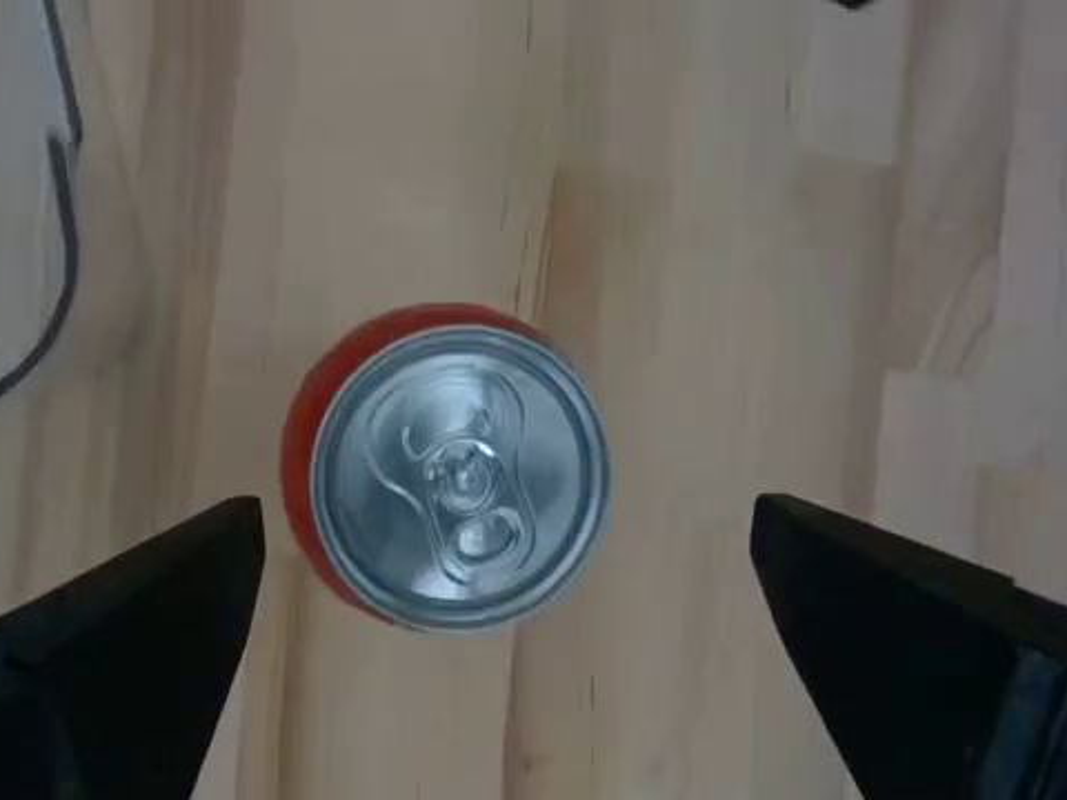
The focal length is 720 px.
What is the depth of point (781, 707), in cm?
27.6
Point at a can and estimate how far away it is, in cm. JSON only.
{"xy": [445, 470], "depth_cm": 12.7}
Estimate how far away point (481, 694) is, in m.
0.257
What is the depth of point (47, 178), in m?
0.228
